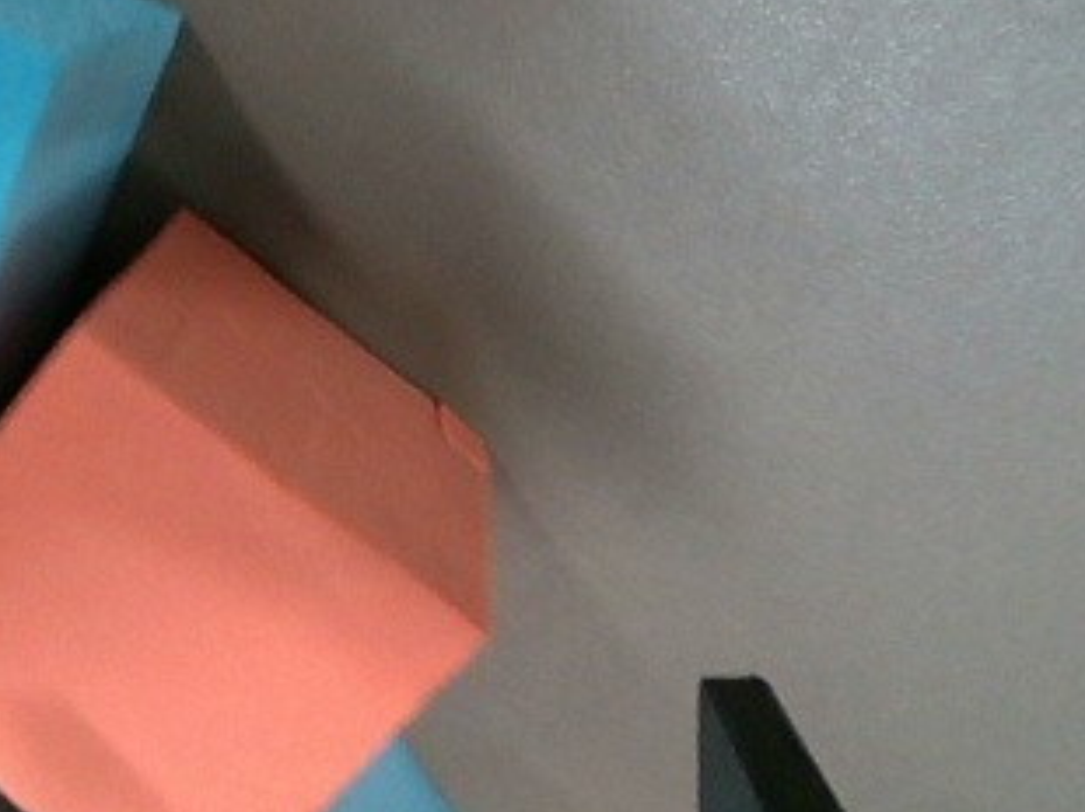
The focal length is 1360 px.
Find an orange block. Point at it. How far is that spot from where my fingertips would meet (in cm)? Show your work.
Where the fingertips would meet: at (303, 705), depth: about 16.4 cm
Orange block: at (194, 582), depth: about 16.3 cm
Ahead = object depth - fingertip depth = 16.3 - 16.4 = -0.1 cm
Right of the fingertips: about -1.3 cm
Down from the fingertips: about -1.5 cm
Straight-line distance = sqrt(ahead^2 + right^2 + down^2) = sqrt((-0.1)^2 + (-1.3)^2 + (-1.5)^2) = 2.0 cm
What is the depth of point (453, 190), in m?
0.209
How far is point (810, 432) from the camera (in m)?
0.213
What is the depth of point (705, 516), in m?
0.218
